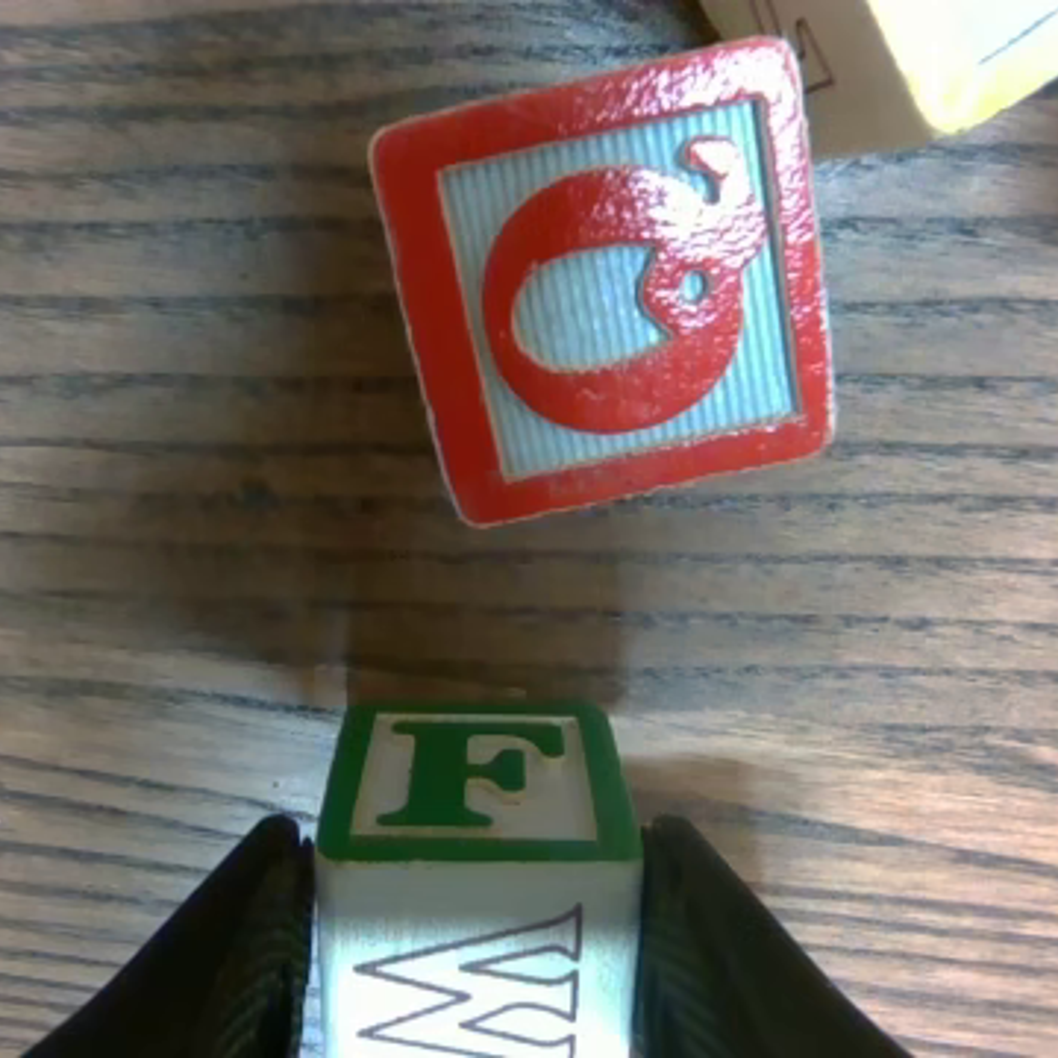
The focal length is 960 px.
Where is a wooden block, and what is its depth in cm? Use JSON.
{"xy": [477, 833], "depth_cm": 8.6}
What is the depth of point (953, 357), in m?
0.10
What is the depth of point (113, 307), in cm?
9.7
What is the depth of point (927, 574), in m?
0.11
